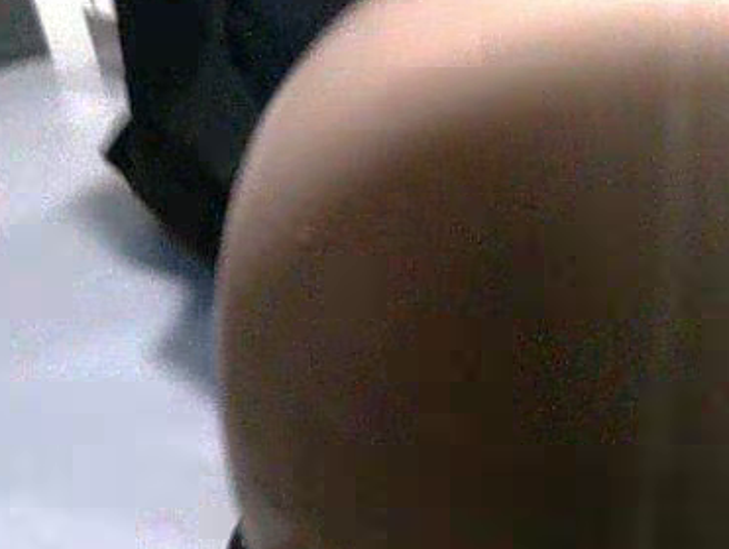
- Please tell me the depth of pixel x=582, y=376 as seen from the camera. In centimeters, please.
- 5.7 centimeters
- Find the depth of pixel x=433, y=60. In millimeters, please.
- 65 millimeters
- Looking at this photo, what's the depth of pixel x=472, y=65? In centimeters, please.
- 6.3 centimeters
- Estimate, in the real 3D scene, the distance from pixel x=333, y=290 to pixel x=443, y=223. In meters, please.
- 0.011 meters
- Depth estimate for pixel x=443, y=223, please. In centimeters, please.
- 6.0 centimeters
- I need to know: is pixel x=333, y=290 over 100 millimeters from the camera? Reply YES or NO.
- NO
